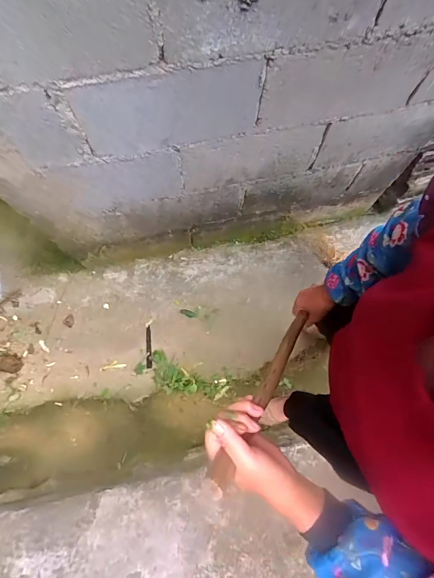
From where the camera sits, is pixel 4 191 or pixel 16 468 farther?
pixel 16 468

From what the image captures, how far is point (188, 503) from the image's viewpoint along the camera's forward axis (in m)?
1.012

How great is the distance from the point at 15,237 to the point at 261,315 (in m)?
1.029

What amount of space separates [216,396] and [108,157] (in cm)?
88.3

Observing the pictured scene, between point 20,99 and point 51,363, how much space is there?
92.7cm

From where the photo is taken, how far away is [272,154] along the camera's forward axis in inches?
34.28

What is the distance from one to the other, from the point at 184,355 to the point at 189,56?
0.958 m

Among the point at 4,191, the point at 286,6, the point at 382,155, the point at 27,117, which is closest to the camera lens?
the point at 286,6

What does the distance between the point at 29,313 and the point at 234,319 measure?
2.632 ft

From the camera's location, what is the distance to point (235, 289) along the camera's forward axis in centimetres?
133.1

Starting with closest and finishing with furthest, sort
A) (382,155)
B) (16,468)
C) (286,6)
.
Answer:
(286,6)
(382,155)
(16,468)

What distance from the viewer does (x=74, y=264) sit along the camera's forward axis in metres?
1.301

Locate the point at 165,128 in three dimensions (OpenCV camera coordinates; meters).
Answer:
(-0.115, -0.359, 0.719)

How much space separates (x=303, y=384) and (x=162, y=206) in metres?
0.831

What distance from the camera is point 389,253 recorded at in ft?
1.407

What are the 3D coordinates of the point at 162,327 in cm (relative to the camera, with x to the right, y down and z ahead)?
(-21.9, 15.5, 128.0)

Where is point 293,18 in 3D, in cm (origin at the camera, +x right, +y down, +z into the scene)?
(12.8, -45.1, 53.5)

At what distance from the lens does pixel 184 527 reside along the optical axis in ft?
3.259

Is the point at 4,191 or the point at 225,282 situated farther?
the point at 225,282

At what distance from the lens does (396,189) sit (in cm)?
122.3

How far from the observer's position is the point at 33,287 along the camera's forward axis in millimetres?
1276

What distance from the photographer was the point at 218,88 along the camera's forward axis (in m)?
0.638
